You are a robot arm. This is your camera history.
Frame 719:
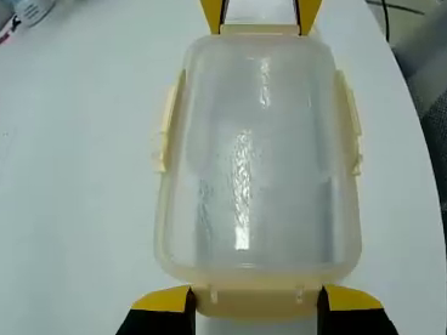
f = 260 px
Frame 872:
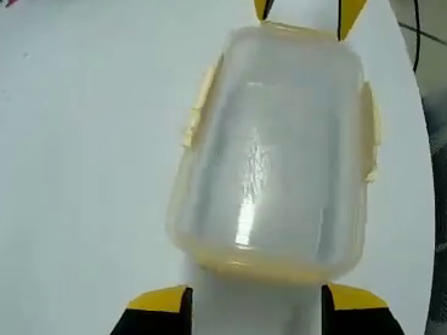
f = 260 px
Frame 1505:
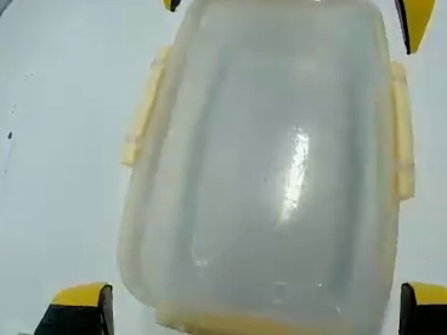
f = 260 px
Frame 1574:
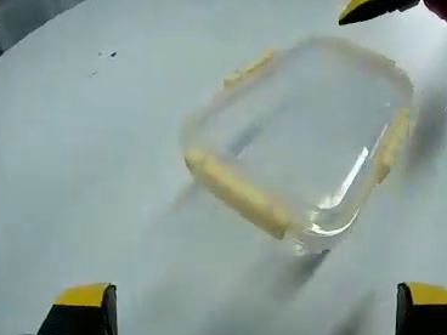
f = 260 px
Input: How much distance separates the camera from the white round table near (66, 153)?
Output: Around 9.7 inches.
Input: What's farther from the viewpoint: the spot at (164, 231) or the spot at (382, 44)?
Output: The spot at (382, 44).
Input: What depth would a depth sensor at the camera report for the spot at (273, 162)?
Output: Around 8.4 inches.
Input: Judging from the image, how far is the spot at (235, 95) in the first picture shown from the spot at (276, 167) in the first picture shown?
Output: Around 2.7 inches.
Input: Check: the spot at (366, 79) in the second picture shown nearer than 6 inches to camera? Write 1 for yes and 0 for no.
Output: 0
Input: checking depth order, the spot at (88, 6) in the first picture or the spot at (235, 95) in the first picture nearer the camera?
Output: The spot at (235, 95) in the first picture.
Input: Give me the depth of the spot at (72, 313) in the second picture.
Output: Around 7.0 inches.
